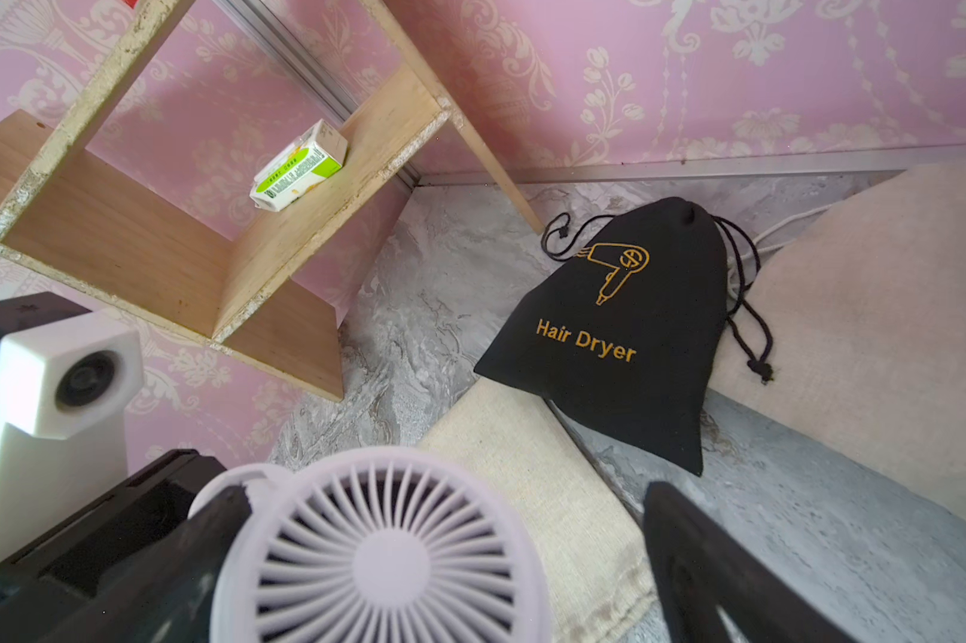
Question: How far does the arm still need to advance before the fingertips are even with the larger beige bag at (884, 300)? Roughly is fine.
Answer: 15 centimetres

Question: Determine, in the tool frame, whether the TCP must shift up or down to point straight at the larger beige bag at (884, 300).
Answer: Down

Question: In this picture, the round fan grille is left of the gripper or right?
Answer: Left

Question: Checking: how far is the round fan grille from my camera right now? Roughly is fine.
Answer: 8 centimetres

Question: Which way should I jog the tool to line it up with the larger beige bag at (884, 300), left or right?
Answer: Right

